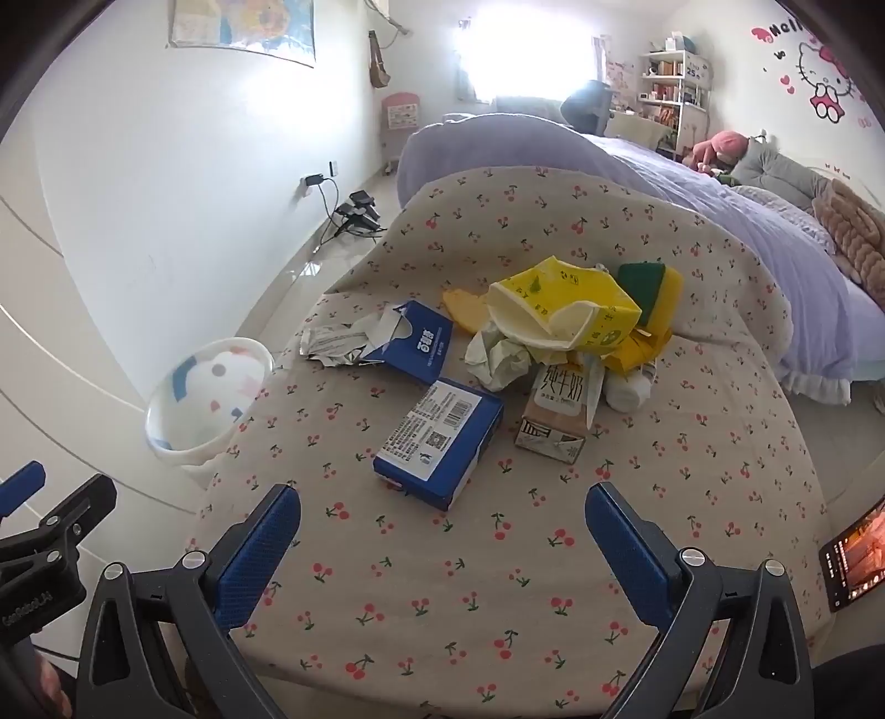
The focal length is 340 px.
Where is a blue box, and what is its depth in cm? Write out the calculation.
Location: (431, 455)
Edge pixels: (403, 418), (478, 459)
Size in pixels = √((478 - 403)² + (459 - 418)²) = 85 px
Real size ≈ 6.0 cm
Depth = focal length × real size / size in pixels = 340 × 6.0 / 85 = 24.0 cm
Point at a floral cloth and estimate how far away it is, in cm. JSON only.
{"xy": [493, 608], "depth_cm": 17.1}
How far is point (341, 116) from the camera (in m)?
1.380
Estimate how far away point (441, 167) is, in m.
0.330
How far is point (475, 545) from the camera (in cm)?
20.0
